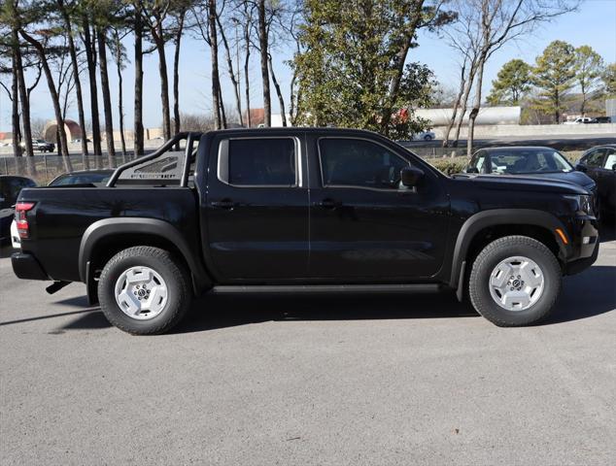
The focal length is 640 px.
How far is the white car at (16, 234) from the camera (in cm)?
637.1
